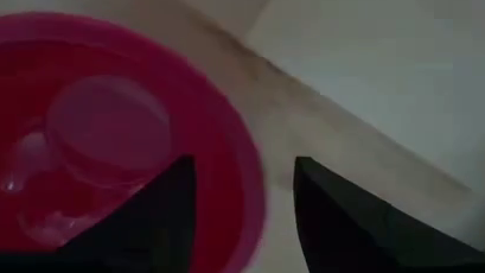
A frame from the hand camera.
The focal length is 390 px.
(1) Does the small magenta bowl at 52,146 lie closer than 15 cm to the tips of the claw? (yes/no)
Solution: yes
